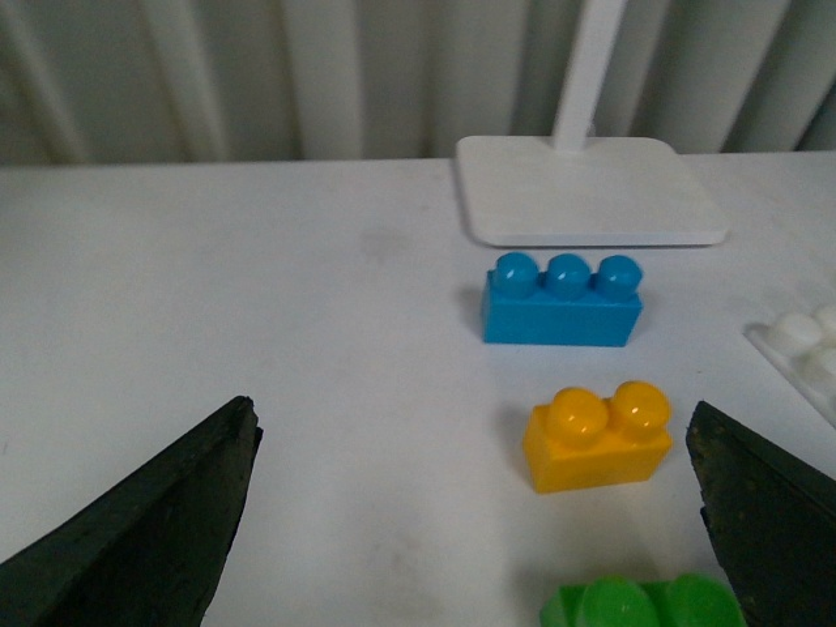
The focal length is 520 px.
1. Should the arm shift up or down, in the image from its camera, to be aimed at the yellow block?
down
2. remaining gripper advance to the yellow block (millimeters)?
106 mm
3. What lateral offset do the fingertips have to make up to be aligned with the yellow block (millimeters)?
right 69 mm
